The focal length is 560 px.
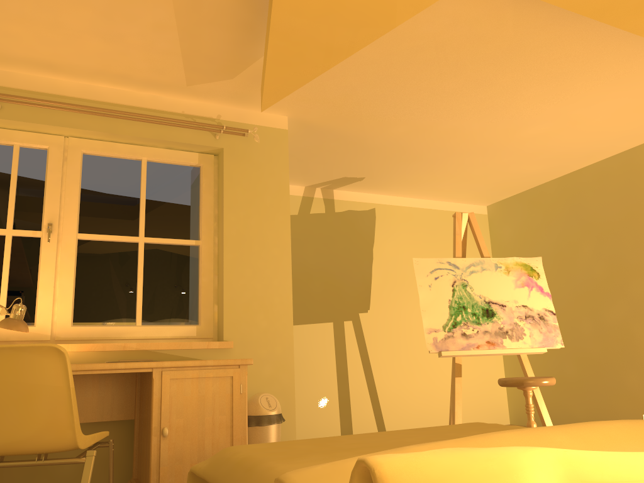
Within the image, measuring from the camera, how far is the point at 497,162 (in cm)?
502

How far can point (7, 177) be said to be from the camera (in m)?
3.24

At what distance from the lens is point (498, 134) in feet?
14.4

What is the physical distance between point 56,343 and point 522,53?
10.3 ft

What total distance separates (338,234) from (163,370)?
3.14 m

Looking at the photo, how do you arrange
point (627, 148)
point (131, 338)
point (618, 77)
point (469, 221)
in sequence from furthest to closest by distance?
point (627, 148)
point (469, 221)
point (618, 77)
point (131, 338)

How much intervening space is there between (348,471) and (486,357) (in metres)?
5.18

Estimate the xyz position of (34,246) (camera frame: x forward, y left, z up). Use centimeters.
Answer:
(322, 166, -3)

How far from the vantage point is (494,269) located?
14.0ft

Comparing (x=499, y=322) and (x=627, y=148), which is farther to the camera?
(x=627, y=148)

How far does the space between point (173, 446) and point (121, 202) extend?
1.62 meters

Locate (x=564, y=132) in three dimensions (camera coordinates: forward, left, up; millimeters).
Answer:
(4404, -1915, 862)

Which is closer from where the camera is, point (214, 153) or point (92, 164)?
point (92, 164)

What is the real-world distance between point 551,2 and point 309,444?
6.75ft

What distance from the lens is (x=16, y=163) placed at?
3258mm

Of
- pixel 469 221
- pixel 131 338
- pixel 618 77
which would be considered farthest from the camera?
pixel 469 221

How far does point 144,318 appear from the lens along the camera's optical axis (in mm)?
3386

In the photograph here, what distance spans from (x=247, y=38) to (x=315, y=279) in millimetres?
2753

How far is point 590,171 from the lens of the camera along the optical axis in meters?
5.16

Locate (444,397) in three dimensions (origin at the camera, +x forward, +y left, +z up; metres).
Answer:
(5.63, -1.24, -1.58)

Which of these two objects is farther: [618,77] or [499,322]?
[499,322]

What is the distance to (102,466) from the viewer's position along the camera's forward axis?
9.79 ft

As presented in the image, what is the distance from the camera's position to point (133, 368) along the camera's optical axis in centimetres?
250
